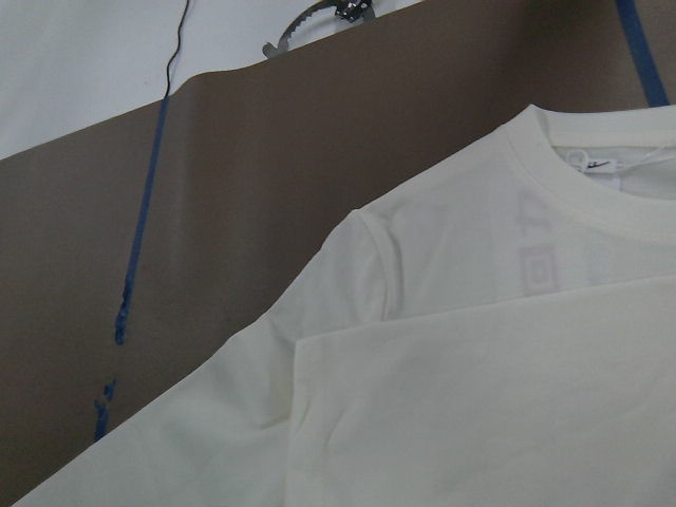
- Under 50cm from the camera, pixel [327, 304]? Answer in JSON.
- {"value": true}
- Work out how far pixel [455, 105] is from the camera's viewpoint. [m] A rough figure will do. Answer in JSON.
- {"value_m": 0.35}
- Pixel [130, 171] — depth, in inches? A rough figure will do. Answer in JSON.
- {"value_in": 19}
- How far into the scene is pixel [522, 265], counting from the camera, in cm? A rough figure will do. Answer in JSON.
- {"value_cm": 28}
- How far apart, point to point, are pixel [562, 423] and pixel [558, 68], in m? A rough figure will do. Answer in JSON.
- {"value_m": 0.23}
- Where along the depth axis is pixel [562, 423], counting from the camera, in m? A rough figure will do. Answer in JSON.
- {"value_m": 0.24}
